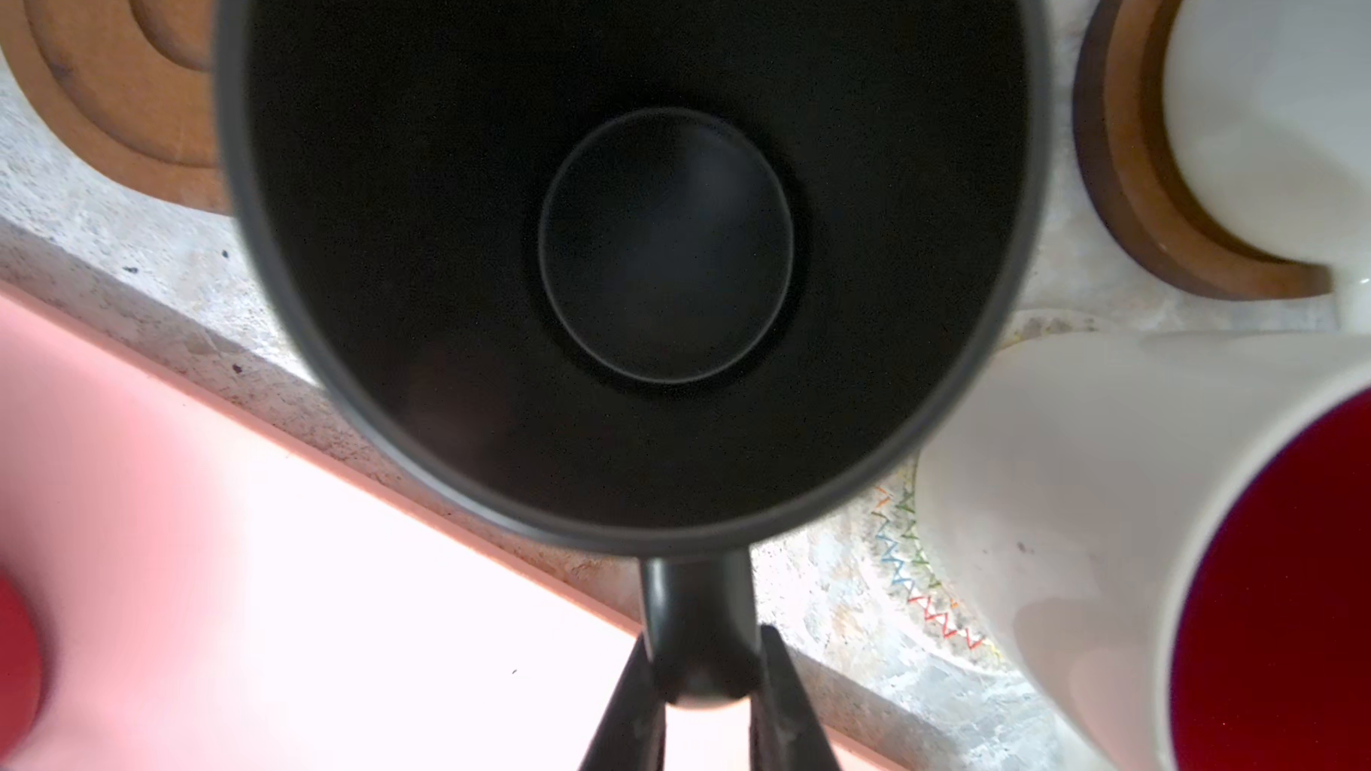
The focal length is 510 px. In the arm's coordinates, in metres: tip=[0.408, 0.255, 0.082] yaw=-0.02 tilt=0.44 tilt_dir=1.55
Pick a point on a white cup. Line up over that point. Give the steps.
White cup: at (1306, 41)
Going straight down, the gripper lands at: (690, 660)
Offset right in the image ≈ 0.126 m
Offset up in the image ≈ 0.114 m
Image right, in the arm's axes = (cos(yaw), sin(yaw)) = (cos(-0.02), sin(-0.02)) = (1.000, -0.020)
Image up, in the arm's axes = (-sin(yaw), cos(yaw)) = (0.020, 1.000)
Move = offset right × image right + offset up × image up = 0.126 × (1.000, -0.020) + 0.114 × (0.020, 1.000) = (0.128, 0.111) m
Target = tip + move = (0.408, 0.255) + (0.128, 0.111) = (0.536, 0.366) m
Distance to move = √(0.128² + 0.111²) = 0.169 m
Lined up before moving (within 0.02 m)? 0.169 ≥ 0.02, so no
